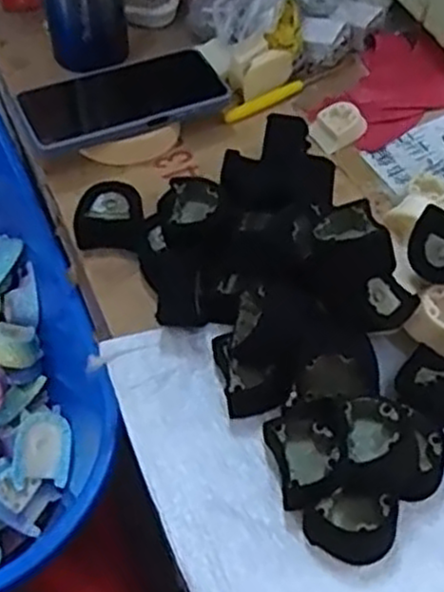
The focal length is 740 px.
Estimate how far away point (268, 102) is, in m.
0.645
